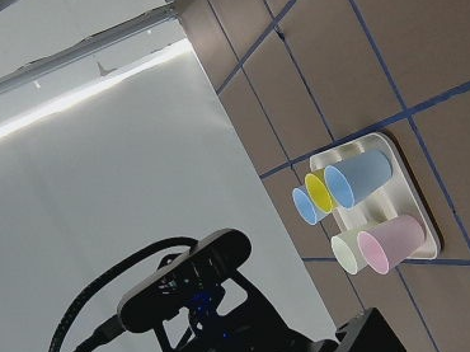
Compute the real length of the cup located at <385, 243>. I'd say 0.100 meters.
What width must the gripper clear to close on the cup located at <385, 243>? 0.064 meters
